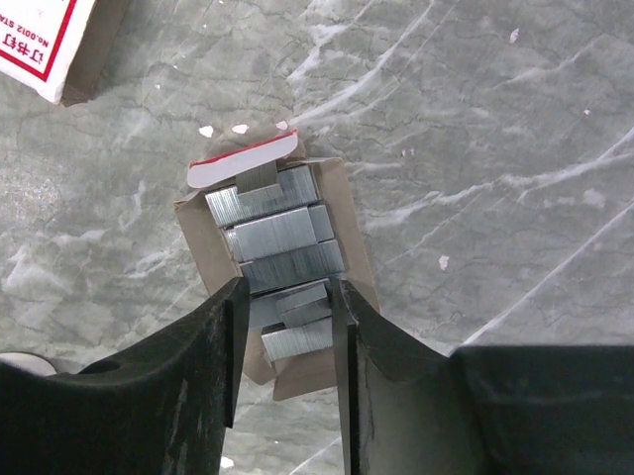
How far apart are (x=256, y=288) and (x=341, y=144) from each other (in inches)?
2.25

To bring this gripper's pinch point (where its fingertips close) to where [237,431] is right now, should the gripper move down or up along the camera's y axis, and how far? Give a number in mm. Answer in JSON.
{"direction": "down", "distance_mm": 66}

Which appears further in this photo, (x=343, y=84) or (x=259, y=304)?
(x=259, y=304)

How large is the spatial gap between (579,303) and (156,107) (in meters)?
0.167

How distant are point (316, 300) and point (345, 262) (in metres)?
0.017

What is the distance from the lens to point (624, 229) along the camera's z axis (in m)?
0.153

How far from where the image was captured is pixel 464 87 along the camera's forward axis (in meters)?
0.133

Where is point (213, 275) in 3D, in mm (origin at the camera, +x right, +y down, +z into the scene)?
(-37, 14, 154)

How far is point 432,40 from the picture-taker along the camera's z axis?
0.128 m

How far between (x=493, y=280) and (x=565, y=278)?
2.7 centimetres

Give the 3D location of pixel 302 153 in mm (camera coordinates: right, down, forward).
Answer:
(-5, -27, 138)

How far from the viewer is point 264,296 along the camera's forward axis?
5.99 inches

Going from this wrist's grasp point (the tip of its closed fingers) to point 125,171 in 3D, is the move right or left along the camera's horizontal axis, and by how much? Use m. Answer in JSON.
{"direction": "left", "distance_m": 0.054}

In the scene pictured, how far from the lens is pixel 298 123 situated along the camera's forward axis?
0.136 m

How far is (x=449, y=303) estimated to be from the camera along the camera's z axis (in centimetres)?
16.3

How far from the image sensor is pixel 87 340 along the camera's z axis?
16.5 centimetres

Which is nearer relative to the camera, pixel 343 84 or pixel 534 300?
pixel 343 84

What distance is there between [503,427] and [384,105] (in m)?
0.118

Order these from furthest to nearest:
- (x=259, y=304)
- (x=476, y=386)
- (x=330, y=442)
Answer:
(x=330, y=442), (x=259, y=304), (x=476, y=386)

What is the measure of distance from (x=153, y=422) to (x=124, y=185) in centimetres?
9.8

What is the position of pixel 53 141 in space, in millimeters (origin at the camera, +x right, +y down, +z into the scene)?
(-85, -31, 136)

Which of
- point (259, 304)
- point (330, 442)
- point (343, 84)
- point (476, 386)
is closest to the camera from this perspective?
point (476, 386)

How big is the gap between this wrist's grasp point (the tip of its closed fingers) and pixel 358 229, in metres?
0.031

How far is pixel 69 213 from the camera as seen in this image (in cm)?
14.5

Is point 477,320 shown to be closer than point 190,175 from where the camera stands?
No

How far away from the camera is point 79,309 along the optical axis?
6.30 inches

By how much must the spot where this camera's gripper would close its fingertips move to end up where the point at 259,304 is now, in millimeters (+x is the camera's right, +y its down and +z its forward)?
(-11, 6, 4)
